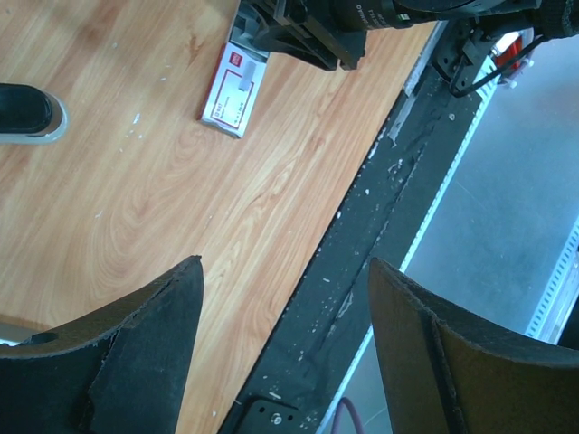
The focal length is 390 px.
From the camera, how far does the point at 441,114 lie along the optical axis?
464 millimetres

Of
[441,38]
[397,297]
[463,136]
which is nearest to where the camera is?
[397,297]

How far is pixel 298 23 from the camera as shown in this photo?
8.39 inches

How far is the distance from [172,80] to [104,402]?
11.37 inches

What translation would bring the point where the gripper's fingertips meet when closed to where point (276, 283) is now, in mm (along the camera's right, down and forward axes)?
(-11, 48, 243)

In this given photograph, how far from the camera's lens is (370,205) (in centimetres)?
43.5

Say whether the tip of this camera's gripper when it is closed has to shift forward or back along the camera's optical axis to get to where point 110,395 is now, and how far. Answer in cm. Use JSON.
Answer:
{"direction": "back", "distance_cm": 8.0}

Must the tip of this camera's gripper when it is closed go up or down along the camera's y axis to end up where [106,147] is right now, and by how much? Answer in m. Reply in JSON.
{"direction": "up", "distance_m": 0.071}

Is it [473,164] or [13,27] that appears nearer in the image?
[13,27]

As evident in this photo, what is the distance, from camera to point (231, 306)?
1.216ft

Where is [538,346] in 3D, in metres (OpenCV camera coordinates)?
(0.046, 0.024, 0.072)

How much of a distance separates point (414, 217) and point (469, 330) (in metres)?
0.404

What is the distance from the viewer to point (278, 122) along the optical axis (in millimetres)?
364

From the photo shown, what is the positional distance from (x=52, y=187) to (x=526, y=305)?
68.5 cm

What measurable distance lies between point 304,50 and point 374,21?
81 millimetres

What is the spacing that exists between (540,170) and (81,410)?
2.243 feet

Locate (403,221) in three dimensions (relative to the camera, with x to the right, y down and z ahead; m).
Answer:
(0.135, 0.006, 0.461)

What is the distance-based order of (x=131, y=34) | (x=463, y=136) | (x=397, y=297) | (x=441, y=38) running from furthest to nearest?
(x=463, y=136) > (x=441, y=38) > (x=131, y=34) > (x=397, y=297)

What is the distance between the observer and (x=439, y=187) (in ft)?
1.585

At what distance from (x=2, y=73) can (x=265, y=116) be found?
7.72 inches

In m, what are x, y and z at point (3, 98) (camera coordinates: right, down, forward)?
(-0.157, -0.065, 0.212)

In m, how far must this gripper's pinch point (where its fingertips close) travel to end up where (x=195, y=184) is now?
0.207

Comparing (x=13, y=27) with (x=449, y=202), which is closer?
(x=13, y=27)

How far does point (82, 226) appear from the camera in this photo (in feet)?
0.970

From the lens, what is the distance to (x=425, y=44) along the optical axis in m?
0.441

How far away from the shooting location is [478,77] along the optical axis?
1.593ft
